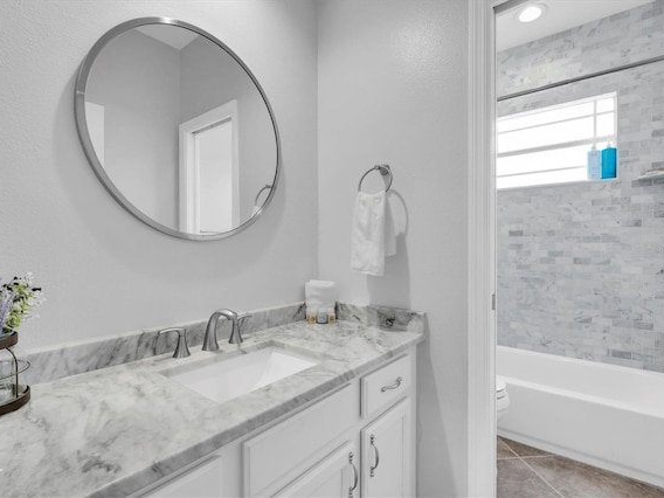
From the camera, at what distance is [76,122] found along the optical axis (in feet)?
3.24

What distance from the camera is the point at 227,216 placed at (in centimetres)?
139

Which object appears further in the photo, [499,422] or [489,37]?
[499,422]

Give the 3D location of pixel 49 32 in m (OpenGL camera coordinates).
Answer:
(-0.78, 0.60, -0.94)

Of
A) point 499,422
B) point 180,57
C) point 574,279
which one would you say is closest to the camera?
point 180,57

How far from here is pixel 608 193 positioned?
2.54 metres

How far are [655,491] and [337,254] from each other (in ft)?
6.36

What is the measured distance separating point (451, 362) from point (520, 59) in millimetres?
2708

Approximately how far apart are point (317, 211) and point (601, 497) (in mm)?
1949

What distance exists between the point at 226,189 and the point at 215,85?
40 cm

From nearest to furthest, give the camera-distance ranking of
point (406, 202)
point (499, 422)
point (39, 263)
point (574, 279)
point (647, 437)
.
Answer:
1. point (39, 263)
2. point (406, 202)
3. point (647, 437)
4. point (499, 422)
5. point (574, 279)

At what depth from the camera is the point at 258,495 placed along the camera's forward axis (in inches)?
31.0

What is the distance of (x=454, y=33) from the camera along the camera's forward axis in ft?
4.58

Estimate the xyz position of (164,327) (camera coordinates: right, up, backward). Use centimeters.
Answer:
(-57, -27, -118)

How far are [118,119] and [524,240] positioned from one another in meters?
2.88

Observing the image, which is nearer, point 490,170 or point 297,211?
point 490,170

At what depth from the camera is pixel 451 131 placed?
141 cm

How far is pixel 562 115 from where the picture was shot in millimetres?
2829

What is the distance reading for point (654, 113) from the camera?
7.79 ft

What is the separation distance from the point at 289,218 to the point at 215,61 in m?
0.70

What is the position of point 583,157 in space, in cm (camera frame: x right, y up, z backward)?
(191, 70, -273)

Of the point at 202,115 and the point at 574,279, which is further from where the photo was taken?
the point at 574,279

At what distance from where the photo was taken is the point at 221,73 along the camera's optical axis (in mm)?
1366
